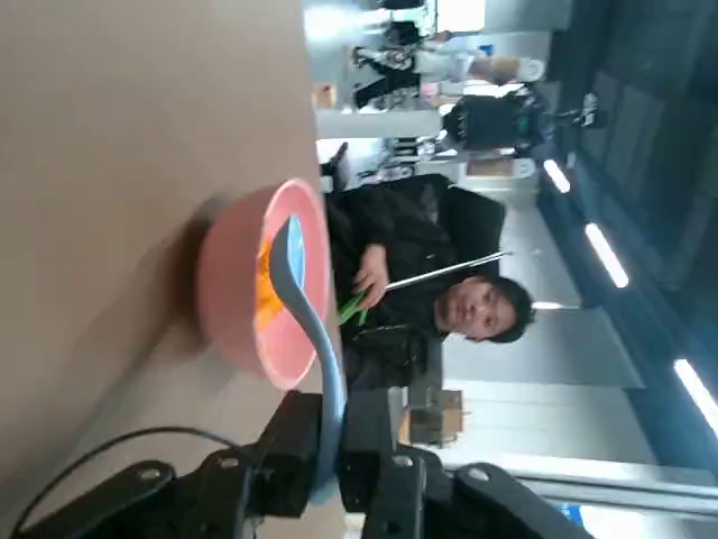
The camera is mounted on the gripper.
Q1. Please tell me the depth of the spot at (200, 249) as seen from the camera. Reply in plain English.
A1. Looking through the camera, the spot at (200, 249) is about 27.4 cm away.

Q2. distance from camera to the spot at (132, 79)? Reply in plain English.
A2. Along the camera's viewing axis, the spot at (132, 79) is 20.9 cm out.

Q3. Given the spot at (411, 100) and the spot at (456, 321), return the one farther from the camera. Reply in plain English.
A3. Checking the spot at (411, 100) against the spot at (456, 321), the farther from the camera turns out to be the spot at (411, 100).

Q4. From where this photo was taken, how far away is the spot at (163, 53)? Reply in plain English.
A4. From the lens, the spot at (163, 53) is about 23.2 cm away.

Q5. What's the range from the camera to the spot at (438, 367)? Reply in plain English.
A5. The distance between the camera and the spot at (438, 367) comes out to 276.7 cm.

